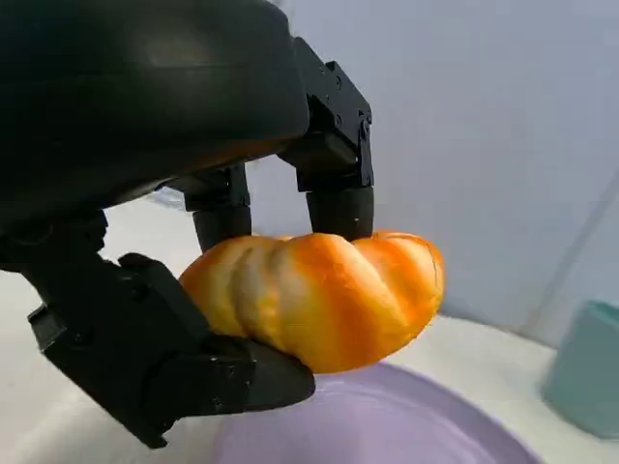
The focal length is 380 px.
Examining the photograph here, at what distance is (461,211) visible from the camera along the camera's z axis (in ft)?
1.37

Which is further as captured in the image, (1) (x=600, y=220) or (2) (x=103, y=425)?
(1) (x=600, y=220)

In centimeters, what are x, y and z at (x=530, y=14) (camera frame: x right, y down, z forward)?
(19.5, -19.9, 34.1)

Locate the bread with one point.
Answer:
[319,295]

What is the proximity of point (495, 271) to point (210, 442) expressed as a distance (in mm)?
361

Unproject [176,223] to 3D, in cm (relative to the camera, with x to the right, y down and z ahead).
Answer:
(-15.9, -1.1, 43.7)

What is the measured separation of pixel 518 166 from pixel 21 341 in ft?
1.44

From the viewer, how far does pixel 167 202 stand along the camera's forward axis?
1.588 ft

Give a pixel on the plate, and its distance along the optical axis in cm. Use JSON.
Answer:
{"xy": [406, 425], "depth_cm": 25.0}

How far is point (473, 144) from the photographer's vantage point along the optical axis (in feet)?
1.28

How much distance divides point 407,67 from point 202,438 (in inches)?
14.12

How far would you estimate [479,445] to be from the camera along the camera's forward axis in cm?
24.6

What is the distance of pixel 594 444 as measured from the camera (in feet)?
1.02

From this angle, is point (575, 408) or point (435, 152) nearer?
point (575, 408)

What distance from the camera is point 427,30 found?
0.36 m

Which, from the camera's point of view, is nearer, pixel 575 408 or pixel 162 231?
pixel 575 408

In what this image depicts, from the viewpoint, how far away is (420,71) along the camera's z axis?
37.4cm

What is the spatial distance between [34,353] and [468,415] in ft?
0.90

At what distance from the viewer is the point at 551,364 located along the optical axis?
35.2 centimetres
